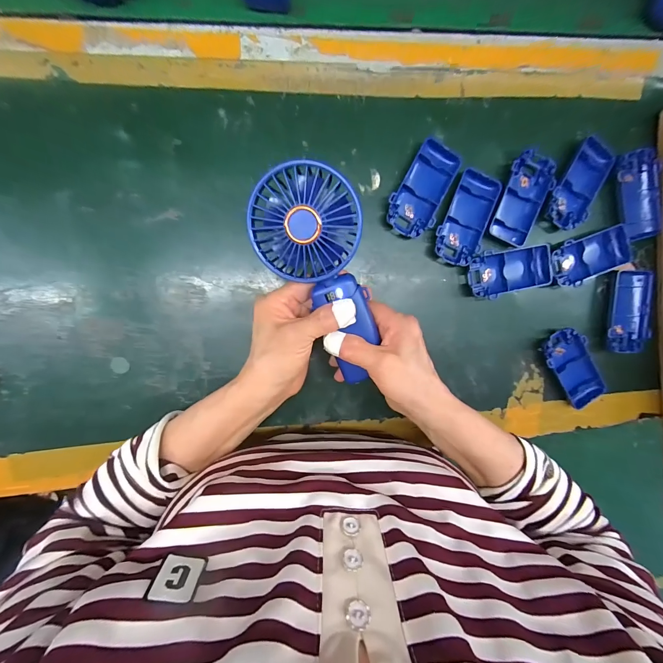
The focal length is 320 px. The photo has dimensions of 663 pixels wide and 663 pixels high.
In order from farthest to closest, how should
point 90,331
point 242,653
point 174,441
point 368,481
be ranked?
point 90,331
point 174,441
point 368,481
point 242,653

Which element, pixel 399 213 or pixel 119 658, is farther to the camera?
pixel 399 213

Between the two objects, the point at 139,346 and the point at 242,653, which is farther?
the point at 139,346

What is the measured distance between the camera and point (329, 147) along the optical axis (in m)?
0.32

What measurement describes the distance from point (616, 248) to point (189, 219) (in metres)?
0.46

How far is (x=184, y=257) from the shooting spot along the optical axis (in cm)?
30.9

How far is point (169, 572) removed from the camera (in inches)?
6.66

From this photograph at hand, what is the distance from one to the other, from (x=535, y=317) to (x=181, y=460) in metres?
0.40

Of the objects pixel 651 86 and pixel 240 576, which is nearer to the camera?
pixel 240 576

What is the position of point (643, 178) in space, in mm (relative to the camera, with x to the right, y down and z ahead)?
(355, -175, 361)

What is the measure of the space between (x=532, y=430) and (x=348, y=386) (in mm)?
235

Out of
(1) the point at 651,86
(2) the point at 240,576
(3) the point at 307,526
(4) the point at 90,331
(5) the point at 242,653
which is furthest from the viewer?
(1) the point at 651,86

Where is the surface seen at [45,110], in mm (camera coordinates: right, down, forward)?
(-255, -196, 282)

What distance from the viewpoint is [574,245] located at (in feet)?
1.17

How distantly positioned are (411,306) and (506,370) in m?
0.14

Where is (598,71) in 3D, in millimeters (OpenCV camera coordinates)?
(283, -275, 336)

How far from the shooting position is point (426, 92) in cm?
31.9

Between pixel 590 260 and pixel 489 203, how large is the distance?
0.14 metres

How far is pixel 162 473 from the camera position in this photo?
0.25 meters

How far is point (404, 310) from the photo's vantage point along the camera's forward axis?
1.136 feet

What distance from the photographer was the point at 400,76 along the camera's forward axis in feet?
1.02

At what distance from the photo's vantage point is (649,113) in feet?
1.18
